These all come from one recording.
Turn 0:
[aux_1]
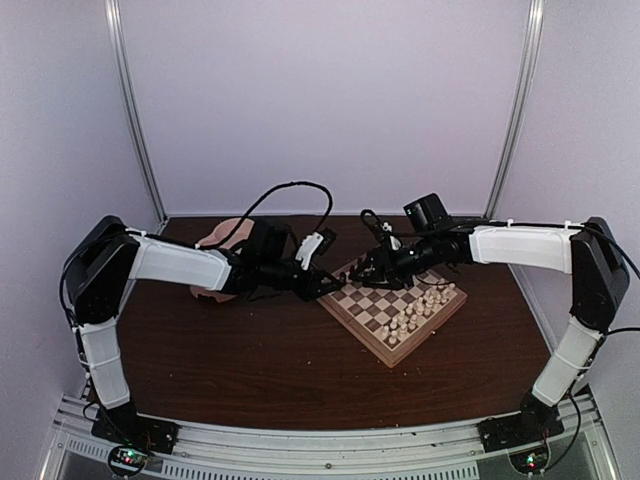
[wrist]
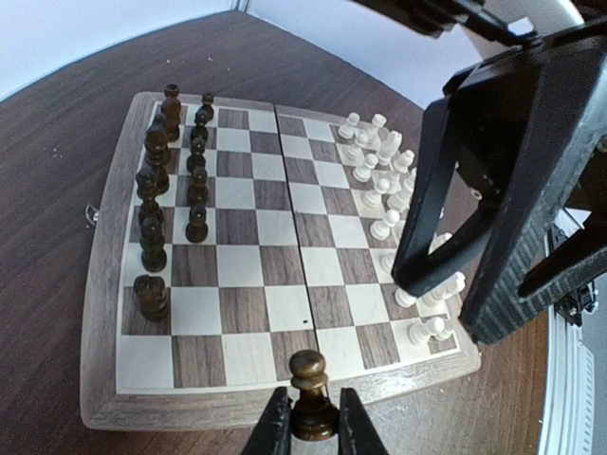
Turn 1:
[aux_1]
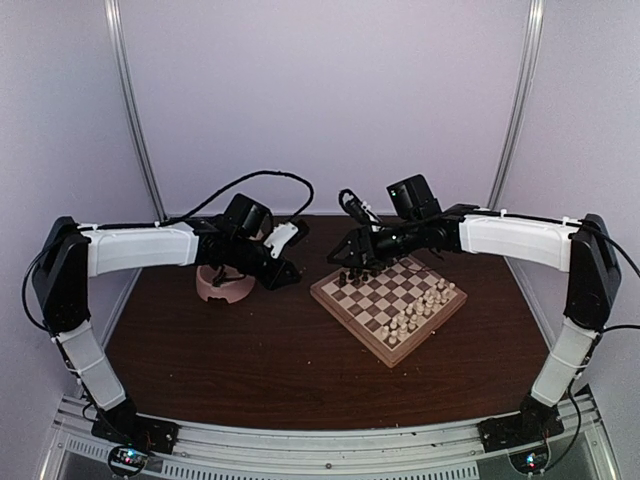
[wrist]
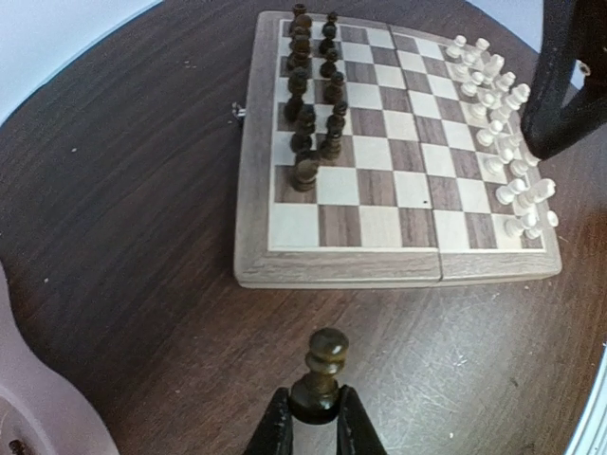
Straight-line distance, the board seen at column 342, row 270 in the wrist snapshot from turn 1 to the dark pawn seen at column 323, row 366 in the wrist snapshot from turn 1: one hundred twenty-seven millimetres.
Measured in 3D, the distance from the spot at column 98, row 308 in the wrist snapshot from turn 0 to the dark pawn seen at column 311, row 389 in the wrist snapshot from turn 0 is one hundred forty-two millimetres.
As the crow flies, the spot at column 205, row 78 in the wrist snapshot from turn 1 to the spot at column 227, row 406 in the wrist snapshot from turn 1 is two hundred eighty-eight millimetres.
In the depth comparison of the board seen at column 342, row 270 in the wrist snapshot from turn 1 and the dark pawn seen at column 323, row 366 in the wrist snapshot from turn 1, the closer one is the dark pawn.
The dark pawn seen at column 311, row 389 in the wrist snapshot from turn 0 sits eighty-eight millimetres from the camera.
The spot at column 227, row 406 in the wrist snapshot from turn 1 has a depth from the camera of one hundred ninety-three millimetres.
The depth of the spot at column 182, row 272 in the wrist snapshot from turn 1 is two hundred seventeen millimetres.
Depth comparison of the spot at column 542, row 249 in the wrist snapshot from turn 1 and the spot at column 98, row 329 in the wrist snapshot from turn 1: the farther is the spot at column 542, row 249 in the wrist snapshot from turn 1.
